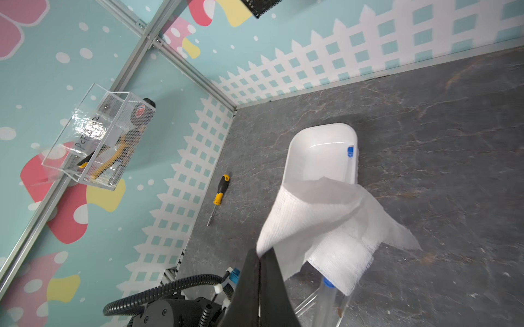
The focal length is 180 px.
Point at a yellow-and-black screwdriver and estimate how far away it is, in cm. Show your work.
Pixel: (224, 182)
Edges: (211, 221), (226, 174)
Size in the image = sqrt((226 - 211)**2 + (221 - 174)**2) = 49 px
Physical size ~ 17.3 cm
Distance = focal length * physical size / size in the image = 180 * 17.3 / 49 = 63.6 cm
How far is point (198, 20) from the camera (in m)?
0.57
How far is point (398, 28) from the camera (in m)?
0.41
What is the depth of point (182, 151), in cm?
77.2
